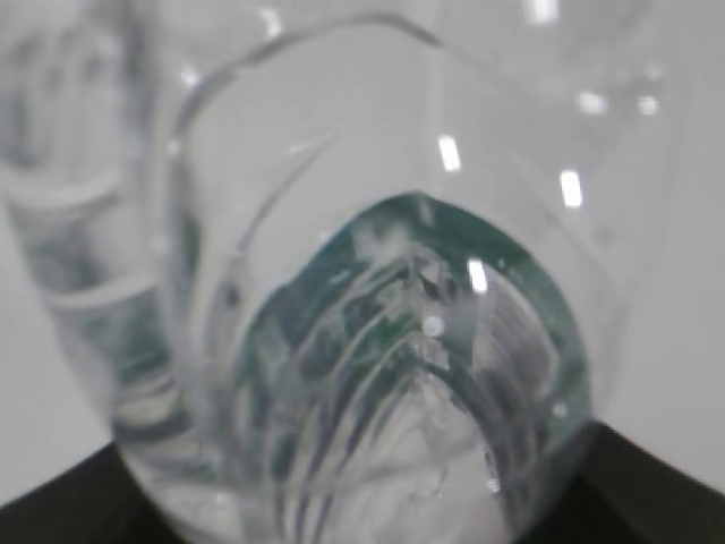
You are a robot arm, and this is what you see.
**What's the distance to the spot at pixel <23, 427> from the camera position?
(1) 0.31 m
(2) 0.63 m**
1

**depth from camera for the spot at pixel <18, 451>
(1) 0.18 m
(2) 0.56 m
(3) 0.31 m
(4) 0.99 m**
3

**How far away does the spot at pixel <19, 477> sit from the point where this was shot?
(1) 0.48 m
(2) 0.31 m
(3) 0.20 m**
2

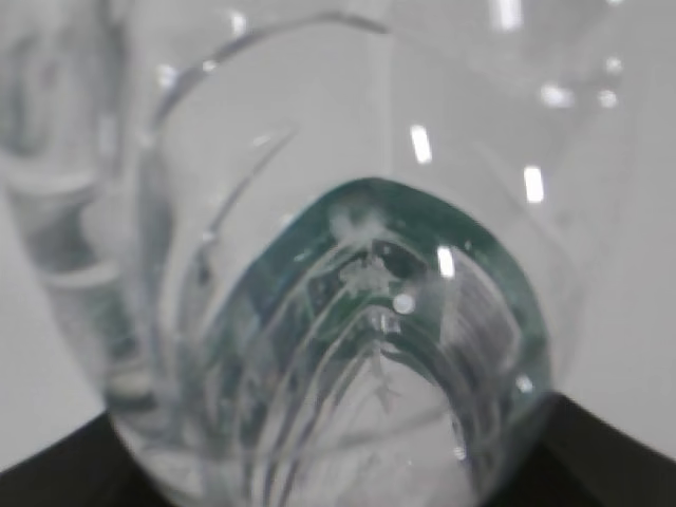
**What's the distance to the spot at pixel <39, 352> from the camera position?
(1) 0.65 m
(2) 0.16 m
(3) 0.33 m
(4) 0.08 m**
3

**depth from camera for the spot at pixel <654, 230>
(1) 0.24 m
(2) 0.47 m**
1

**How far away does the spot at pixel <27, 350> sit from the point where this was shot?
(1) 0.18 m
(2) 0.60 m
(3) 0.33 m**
3

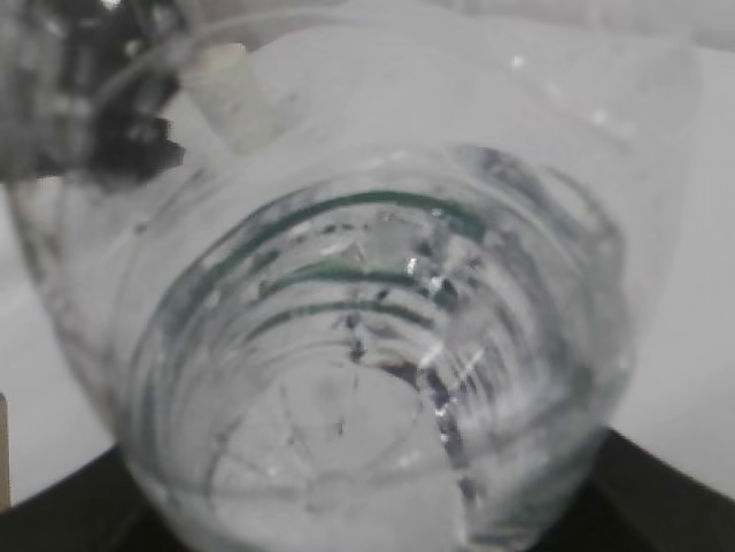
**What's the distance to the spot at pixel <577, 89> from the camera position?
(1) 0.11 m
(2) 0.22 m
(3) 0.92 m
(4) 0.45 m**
4

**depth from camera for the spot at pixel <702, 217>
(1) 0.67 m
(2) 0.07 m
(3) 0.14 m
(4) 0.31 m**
4

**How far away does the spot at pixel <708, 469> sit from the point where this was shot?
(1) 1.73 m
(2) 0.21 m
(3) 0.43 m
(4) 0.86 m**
2

